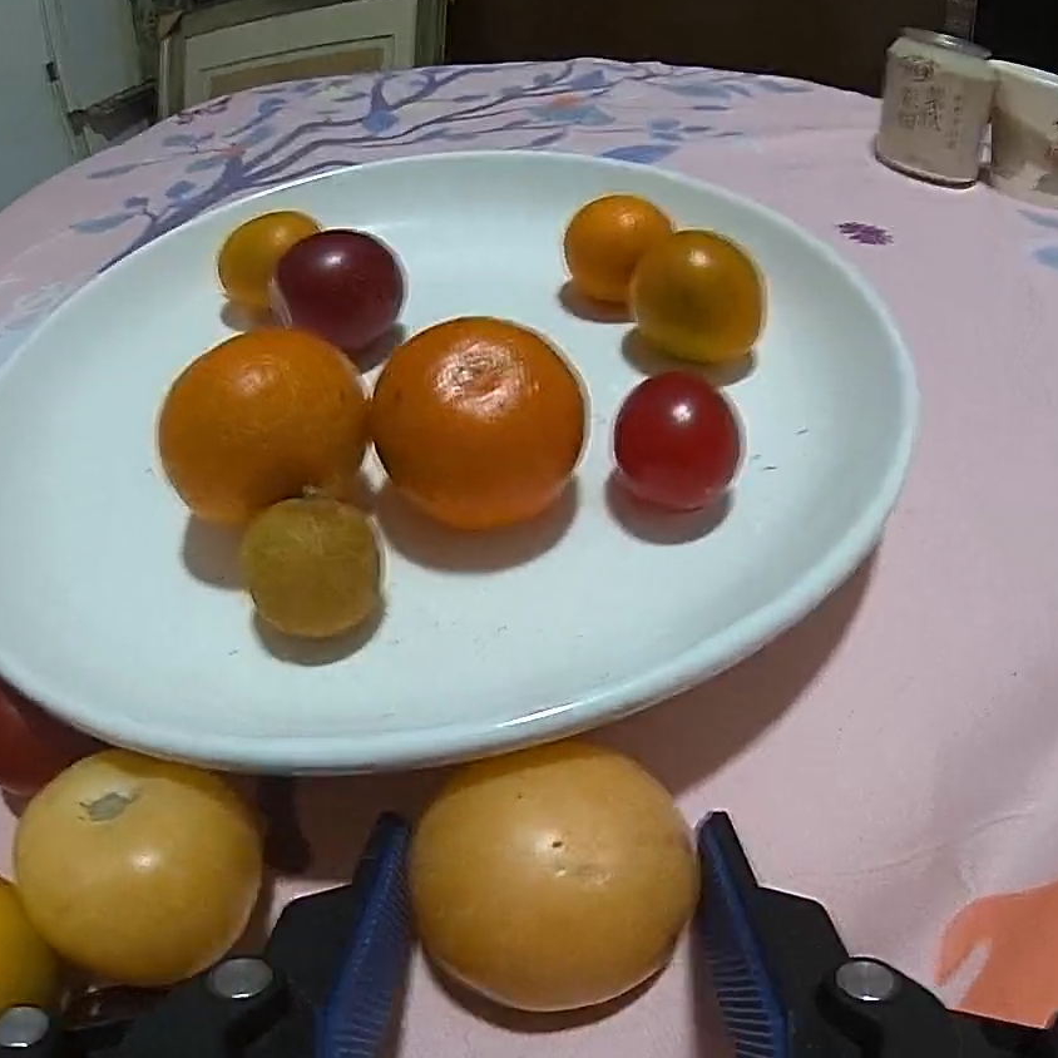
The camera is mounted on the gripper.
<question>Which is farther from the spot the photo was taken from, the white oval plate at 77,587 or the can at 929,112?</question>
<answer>can</answer>
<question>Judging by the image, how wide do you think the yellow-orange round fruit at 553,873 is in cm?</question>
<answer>4.2</answer>
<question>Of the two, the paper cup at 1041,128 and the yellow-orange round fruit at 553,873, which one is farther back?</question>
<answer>paper cup</answer>
